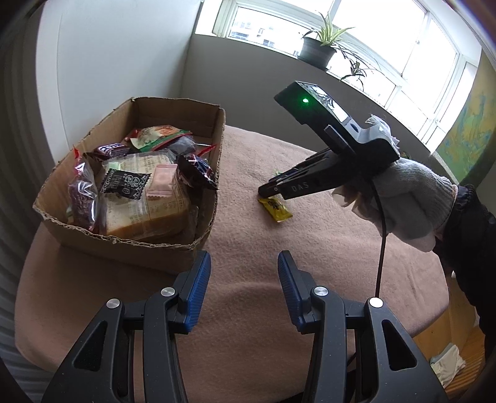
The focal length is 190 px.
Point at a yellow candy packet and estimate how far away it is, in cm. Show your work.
Position in the image: (276, 209)
Edges: (265, 198), (286, 220)
Apparent size = sqrt((286 - 265)^2 + (220 - 198)^2) = 30 px
True size: about 3.9 cm
Distance from the camera = focal length * true size / apparent size = 190 * 3.9 / 30 = 24.7 cm
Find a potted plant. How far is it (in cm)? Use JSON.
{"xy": [319, 50], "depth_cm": 51.3}
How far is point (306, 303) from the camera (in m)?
0.07
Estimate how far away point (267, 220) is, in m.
0.23
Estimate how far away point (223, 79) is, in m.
0.63
